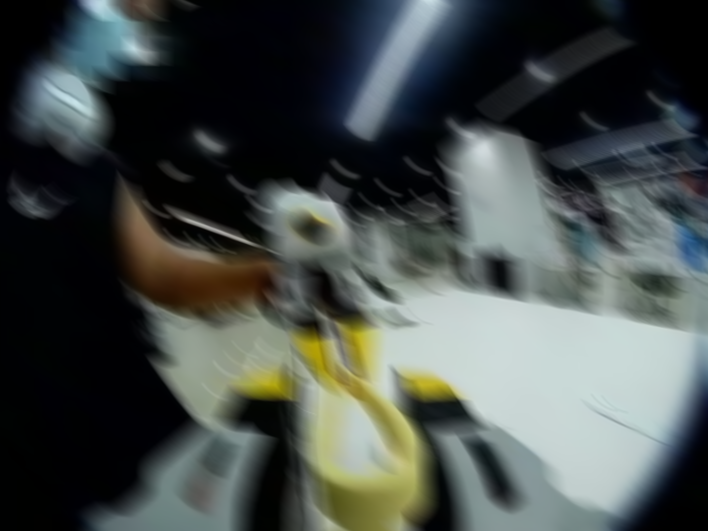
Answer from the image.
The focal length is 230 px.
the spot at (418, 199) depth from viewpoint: 5.4 m
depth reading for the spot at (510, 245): 2.4 m
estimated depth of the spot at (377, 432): 0.4 m
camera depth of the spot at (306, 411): 0.5 m
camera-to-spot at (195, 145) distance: 2.2 m
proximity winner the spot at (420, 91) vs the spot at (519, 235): The spot at (420, 91)
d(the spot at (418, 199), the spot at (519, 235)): 3.4 m
